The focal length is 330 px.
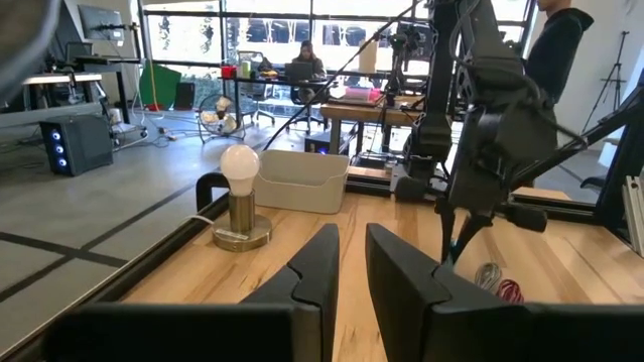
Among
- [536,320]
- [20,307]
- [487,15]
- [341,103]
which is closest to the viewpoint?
[536,320]

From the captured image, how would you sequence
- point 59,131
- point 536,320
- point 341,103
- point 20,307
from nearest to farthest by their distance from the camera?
1. point 536,320
2. point 20,307
3. point 341,103
4. point 59,131

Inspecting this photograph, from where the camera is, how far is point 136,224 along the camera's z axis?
2225 millimetres

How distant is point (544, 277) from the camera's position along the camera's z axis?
18.38 inches

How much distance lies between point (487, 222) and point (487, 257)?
0.426 feet

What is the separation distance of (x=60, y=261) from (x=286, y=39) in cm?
369.3

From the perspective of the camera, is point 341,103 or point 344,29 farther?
point 344,29

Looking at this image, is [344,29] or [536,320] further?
[344,29]

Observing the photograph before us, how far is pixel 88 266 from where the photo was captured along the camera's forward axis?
1770 millimetres

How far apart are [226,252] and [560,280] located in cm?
49.1

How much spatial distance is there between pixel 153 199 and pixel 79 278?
3.340 feet

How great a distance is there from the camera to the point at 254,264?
0.47 metres

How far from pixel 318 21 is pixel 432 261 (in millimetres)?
4722

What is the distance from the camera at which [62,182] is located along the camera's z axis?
2.85 meters

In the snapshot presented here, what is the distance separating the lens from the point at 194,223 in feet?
1.77

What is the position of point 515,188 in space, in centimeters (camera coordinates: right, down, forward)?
(38.8, 1.4, 64.9)

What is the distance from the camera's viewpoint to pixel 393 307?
0.253 feet

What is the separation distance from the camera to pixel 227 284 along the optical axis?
1.392 ft

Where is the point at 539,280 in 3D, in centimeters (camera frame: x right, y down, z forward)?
(31.2, 14.3, 46.1)

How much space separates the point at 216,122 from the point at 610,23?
490.6 cm

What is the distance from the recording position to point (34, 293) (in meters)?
1.55

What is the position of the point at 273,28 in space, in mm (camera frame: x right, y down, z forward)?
(-659, -2072, 4443)

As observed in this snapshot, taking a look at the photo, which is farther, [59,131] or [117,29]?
[117,29]
